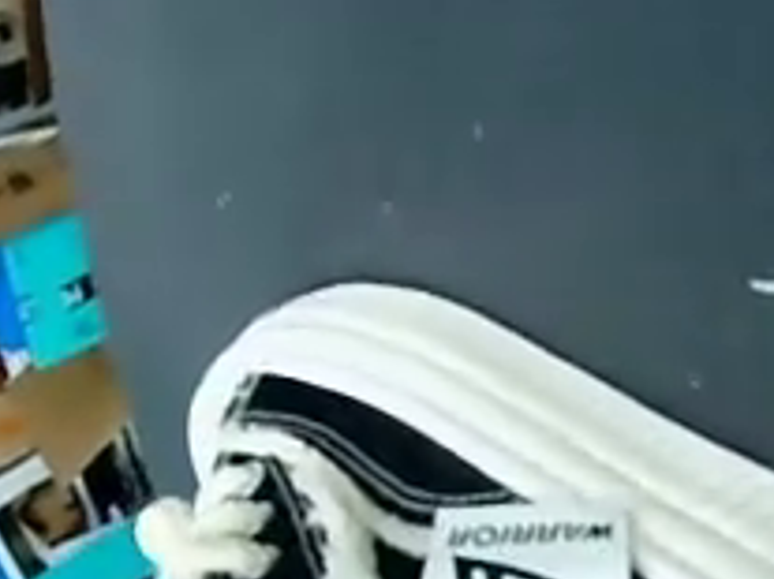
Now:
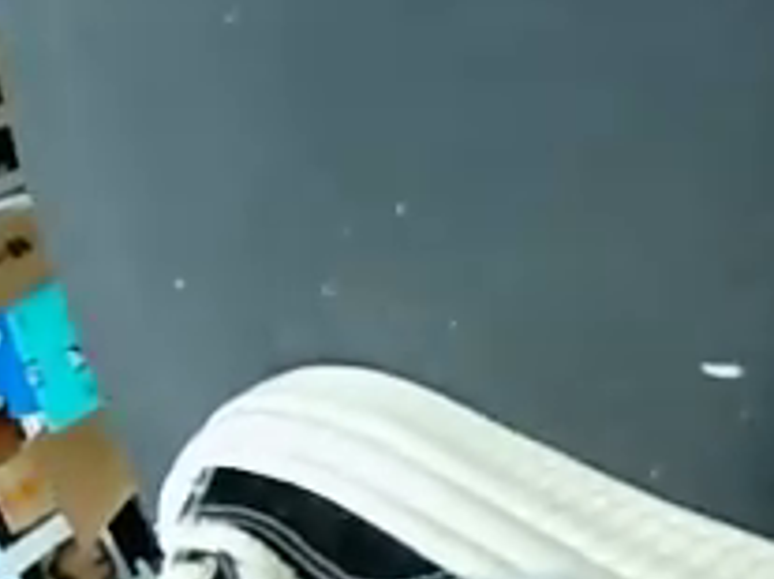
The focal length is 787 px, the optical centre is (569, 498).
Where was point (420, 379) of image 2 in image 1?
[469, 302]
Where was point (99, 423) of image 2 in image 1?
[94, 358]
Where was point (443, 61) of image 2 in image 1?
[537, 19]
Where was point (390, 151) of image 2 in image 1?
[471, 97]
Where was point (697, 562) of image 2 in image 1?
[730, 489]
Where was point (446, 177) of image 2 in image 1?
[525, 125]
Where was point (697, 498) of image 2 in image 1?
[731, 434]
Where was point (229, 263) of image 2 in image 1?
[277, 196]
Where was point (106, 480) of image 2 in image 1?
[89, 422]
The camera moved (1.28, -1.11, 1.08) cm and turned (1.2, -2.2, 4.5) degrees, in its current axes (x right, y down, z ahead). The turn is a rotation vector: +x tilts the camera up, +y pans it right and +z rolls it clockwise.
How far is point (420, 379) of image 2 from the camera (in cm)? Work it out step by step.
Same point in image 1: (469, 302)
Lens distortion: small
Without the rotation = (469, 302) rotated by (-1.2, 2.2, -4.5) degrees = (486, 327)
Disparity in x = 486 − 420 = 66 px
Pixels from centre = 486 − 569 = -83 px
Depth = (focal length × move right − pixels from centre × move ahead) ÷ disparity = (787 × 1.28 − (-83) × 1.08) ÷ 66 = (1007.36 − (-89.64)) ÷ 66 = 1097 ÷ 66 = 16.6 cm
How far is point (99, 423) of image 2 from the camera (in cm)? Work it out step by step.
Same point in image 1: (94, 358)
Lens distortion: too large to triangulate
Depth ≈ 150.5 cm
